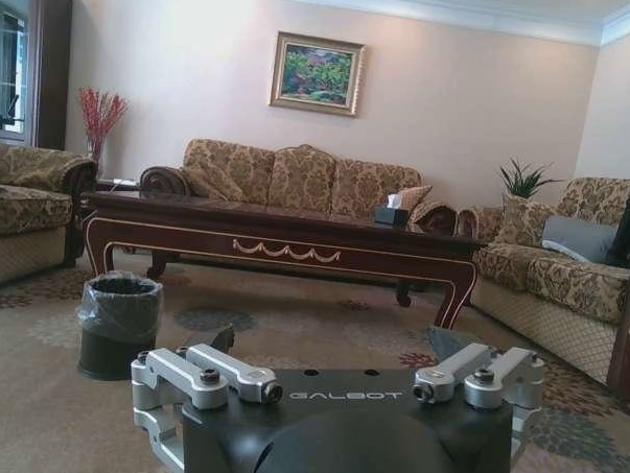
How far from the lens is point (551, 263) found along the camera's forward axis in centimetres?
184.3

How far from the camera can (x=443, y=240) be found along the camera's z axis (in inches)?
68.04

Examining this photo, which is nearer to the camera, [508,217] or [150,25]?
[508,217]

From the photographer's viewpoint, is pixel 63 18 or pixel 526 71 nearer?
pixel 63 18

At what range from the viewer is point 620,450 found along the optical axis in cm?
116.9

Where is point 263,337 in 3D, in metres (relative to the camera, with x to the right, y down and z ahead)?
(-0.213, 0.421, 1.697)

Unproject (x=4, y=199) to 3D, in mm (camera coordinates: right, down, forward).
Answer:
(-1315, -155, 1709)

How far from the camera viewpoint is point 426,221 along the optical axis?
2.943 m

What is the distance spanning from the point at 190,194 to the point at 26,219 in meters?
1.224

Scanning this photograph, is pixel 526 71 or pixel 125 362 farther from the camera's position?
pixel 526 71

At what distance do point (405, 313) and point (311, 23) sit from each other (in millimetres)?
2749

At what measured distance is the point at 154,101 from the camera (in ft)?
12.015

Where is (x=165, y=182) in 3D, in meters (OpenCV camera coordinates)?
(-1.044, -0.381, 2.849)

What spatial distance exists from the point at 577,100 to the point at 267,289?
3492 millimetres

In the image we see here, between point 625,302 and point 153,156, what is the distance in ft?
11.713

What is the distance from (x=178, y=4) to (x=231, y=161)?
4.933 feet

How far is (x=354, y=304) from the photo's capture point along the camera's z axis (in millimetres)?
2409

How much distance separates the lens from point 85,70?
3.598 meters

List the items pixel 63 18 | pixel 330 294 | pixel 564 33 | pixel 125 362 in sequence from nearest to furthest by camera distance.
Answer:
pixel 125 362 → pixel 330 294 → pixel 63 18 → pixel 564 33

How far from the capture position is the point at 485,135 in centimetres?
384.5

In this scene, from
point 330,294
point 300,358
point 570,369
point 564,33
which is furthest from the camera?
point 564,33

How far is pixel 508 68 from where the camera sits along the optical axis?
379.8 cm

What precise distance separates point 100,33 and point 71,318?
3019 millimetres
